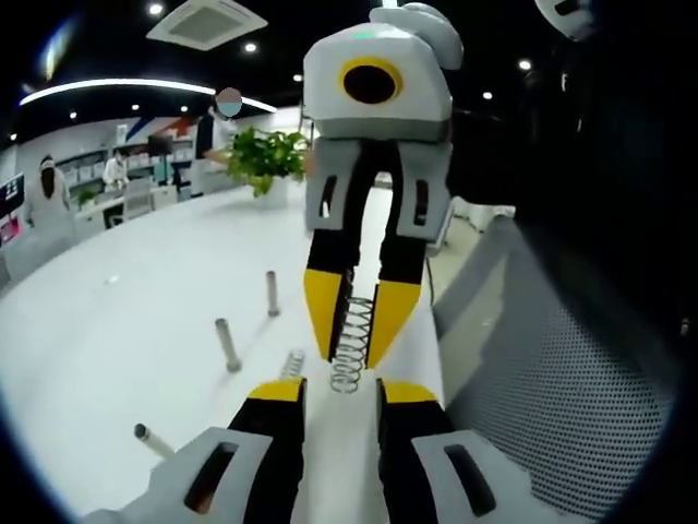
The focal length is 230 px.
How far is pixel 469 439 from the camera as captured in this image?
5.3cm

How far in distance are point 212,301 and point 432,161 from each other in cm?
31.2

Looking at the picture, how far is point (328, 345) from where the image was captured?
0.11 m

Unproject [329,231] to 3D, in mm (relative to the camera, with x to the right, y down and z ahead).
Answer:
(-9, -20, 119)

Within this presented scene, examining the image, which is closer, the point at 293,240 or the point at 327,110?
the point at 327,110

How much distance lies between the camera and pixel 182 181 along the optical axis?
2.73m

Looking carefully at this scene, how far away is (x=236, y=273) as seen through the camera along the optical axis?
36.4 centimetres

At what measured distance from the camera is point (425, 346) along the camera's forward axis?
252 millimetres

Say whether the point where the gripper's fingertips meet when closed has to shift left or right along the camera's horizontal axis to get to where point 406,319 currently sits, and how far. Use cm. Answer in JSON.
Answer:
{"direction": "right", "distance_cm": 2.4}

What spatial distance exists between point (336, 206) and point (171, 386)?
219mm

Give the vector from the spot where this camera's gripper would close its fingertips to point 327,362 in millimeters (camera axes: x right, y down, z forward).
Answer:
(-23, 35, 102)

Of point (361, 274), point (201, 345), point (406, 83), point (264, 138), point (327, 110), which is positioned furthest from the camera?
point (264, 138)

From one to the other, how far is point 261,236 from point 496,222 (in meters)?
0.51

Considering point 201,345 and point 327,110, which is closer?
point 327,110

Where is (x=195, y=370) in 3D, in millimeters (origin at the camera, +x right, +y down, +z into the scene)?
(-151, 101, 178)

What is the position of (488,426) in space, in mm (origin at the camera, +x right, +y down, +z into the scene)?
(123, 137, 139)

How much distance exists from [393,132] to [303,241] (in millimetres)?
437

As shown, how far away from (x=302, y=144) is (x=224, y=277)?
64.1cm

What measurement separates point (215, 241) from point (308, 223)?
1.586ft

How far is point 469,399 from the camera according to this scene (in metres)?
0.18

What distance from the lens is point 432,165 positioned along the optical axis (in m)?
0.11

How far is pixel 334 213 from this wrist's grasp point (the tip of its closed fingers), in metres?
0.09

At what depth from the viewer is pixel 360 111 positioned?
9.7cm

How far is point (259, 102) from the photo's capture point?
366.6 centimetres

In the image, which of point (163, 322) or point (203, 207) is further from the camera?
point (203, 207)

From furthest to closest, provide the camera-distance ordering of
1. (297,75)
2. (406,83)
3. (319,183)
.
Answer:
(297,75) → (319,183) → (406,83)

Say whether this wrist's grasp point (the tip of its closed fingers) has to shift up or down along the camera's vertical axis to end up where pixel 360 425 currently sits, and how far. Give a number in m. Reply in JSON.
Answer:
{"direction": "down", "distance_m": 0.068}
